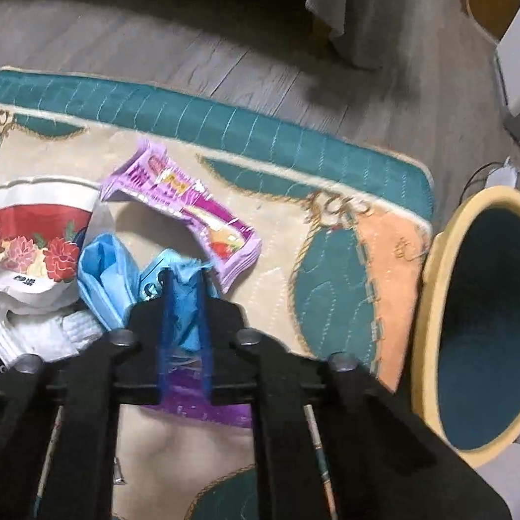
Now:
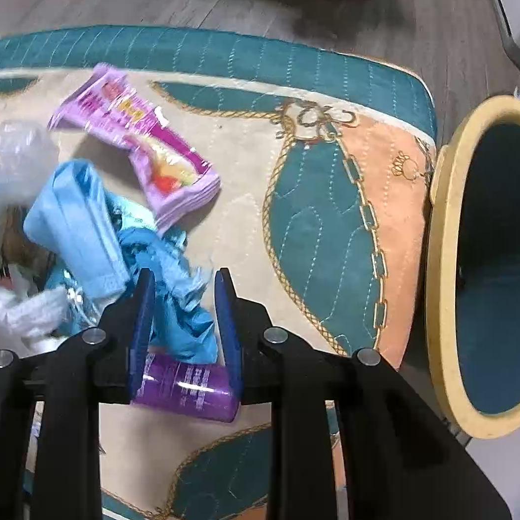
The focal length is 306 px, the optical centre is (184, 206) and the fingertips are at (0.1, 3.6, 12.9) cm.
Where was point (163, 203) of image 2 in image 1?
[226, 265]
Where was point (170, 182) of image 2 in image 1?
[223, 247]
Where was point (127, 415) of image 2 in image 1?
[146, 449]
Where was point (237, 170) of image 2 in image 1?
[271, 247]
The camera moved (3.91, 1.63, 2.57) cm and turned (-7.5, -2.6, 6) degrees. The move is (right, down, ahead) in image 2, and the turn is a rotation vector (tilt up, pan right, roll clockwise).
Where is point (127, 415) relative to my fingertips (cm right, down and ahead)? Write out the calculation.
Match in image 1: (146, 449)
Lens distortion: too large to triangulate
Depth ≈ 16.0 cm
Right of the camera ≈ -3.6 cm
Down from the camera ≈ 13.4 cm
Offset = (right, down, depth) - fingertips = (-3.6, 13.4, 16.0) - (0.1, 3.6, 12.9) = (-3.7, 9.8, 3.1) cm
Between the fingers? no
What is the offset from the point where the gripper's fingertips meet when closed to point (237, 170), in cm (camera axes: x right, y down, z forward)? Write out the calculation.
Match in image 1: (271, 247)
Lens distortion: small
Without the rotation = (271, 247) rotated by (7.5, 2.6, -6) degrees = (287, 197)
Parallax in x = 287 - 237 = 50 px
Pixels from centre = 287 - 184 = 103 px
Depth = (focal length · move right - pixels from centre · move ahead) / parallax = (306 · 3.91 - 103 · 2.57) / 50 = (1196.46 - 264.71) / 50 = 931.75 / 50 = 18.6 cm
Right of the camera = (x - centre x) · depth / focal length = (237 - 184) · 18.6 / 306 = 3.2 cm
Down from the camera = (y - centre y) · depth / focal length = (170 - 206) · 18.6 / 306 = -2.2 cm
Offset = (right, down, depth) - fingertips = (3.2, -2.2, 18.6) - (0.1, 3.6, 12.9) = (3.1, -5.8, 5.7) cm
Between the fingers? no
